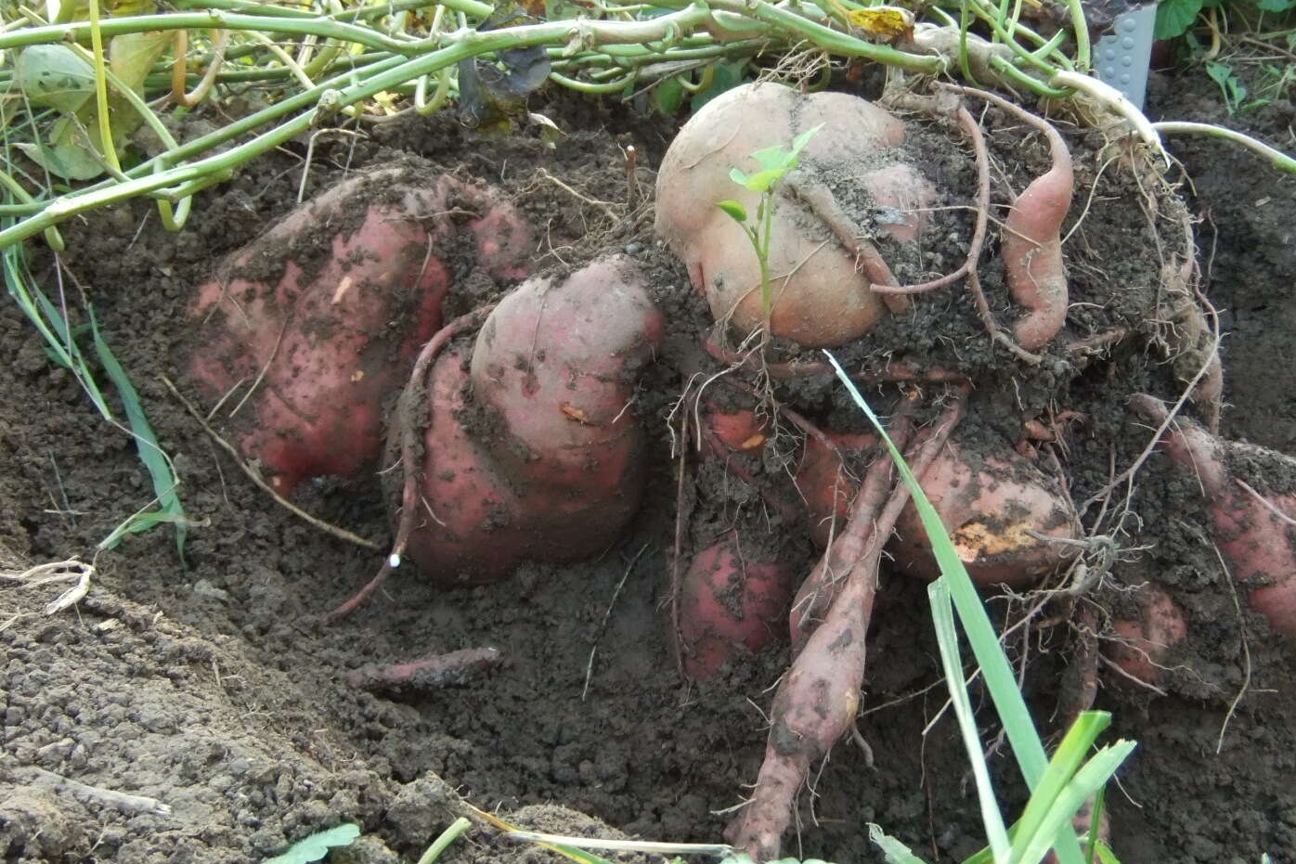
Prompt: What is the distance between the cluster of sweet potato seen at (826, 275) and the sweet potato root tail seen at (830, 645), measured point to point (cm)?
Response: 12.9 cm

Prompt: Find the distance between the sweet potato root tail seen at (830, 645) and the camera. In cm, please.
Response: 61.5 cm

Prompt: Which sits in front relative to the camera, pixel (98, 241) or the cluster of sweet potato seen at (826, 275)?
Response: the cluster of sweet potato seen at (826, 275)

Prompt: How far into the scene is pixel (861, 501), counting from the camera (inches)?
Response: 25.2 in

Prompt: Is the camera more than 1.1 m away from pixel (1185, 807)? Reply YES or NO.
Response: NO

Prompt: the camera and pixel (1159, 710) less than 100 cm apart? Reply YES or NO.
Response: YES

